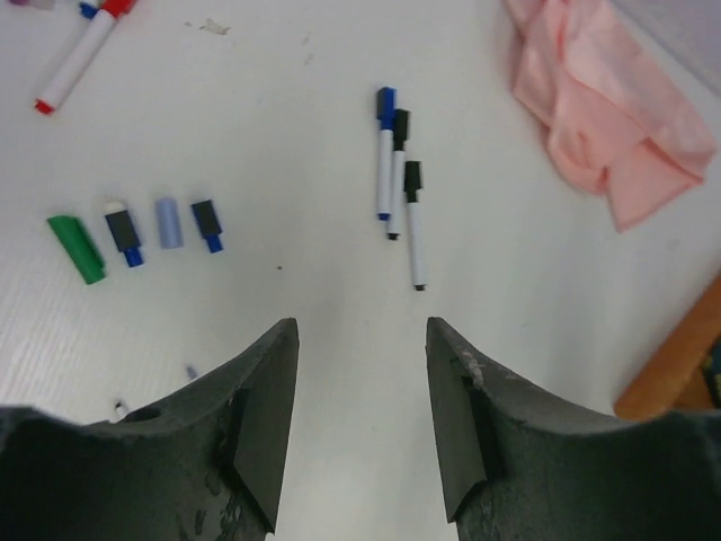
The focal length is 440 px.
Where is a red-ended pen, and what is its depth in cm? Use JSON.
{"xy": [59, 89], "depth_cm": 24.7}
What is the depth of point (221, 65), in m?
0.296
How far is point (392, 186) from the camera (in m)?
0.347
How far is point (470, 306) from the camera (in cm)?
38.2
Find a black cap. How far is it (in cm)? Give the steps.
Pixel: (411, 185)
Edges: (413, 161), (413, 202)
Apparent size = 202 - 161 = 41 px
Actual size ~ 3.2 cm
Distance = focal length * actual size / apparent size = 440 * 3.2 / 41 = 34.3 cm
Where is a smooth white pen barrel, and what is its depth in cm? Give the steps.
Pixel: (386, 134)
Edges: (383, 220), (386, 130)
Apparent size = sqrt((386 - 383)**2 + (220 - 130)**2) = 90 px
Actual size ~ 7.1 cm
Distance = focal length * actual size / apparent size = 440 * 7.1 / 90 = 34.7 cm
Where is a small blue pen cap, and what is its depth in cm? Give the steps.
Pixel: (386, 95)
Edges: (386, 87), (386, 129)
Apparent size = 129 - 87 = 42 px
Actual size ~ 3.2 cm
Distance = focal length * actual size / apparent size = 440 * 3.2 / 42 = 33.5 cm
